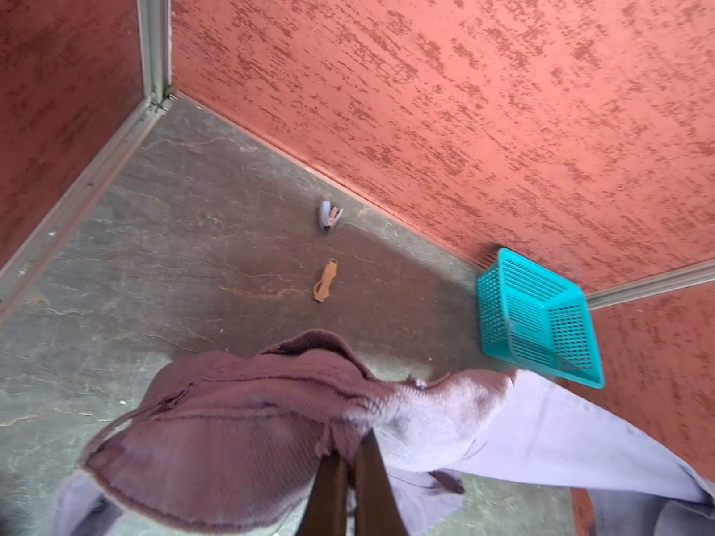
Guess how far the surface at (646, 342) is from the lens.
A. 7970mm
B. 779mm
C. 3672mm
D. 1692mm
Answer: B. 779mm
Guess how far the surface at (245, 256) is from the lens.
A. 532mm
B. 266mm
C. 67mm
D. 134mm
Answer: A. 532mm
Guess how far the surface at (270, 156) is from the lens.
A. 900mm
B. 630mm
Answer: B. 630mm
